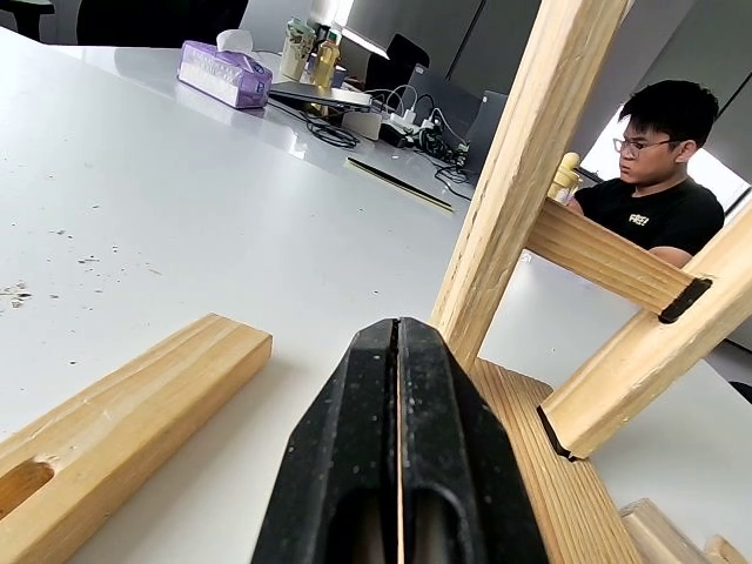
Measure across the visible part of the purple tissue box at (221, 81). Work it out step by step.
Physical span ~ 6.9 cm
Endpoints: (216, 97), (231, 53)
Span in the image = sqrt((231 - 216)**2 + (97 - 53)**2) = 46 px
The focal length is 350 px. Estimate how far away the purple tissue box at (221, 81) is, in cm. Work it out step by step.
Distance from the camera = focal length * physical span / span in the image = 350 * 6.9 / 46 = 52.5 cm
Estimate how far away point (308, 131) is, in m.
0.667
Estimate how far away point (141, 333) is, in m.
0.177
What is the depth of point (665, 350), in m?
0.184
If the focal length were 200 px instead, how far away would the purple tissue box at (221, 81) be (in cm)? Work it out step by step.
Distance from the camera = focal length * physical span / span in the image = 200 * 6.9 / 46 = 30.0 cm
